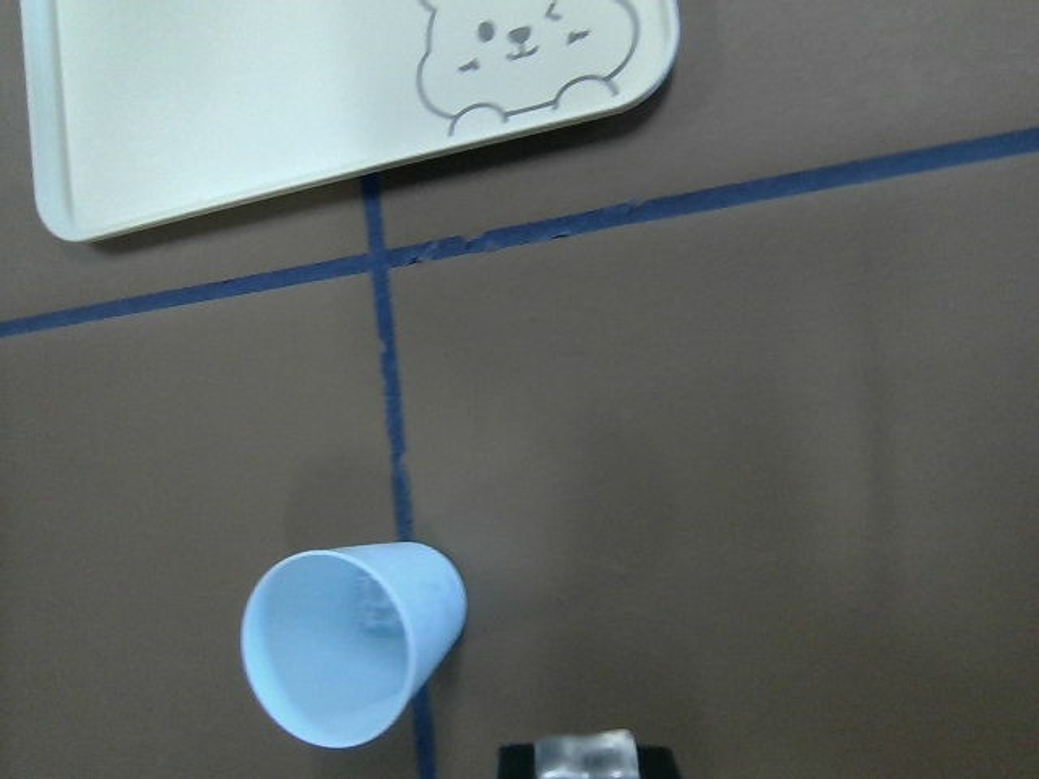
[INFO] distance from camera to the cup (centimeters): 36
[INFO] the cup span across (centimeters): 8
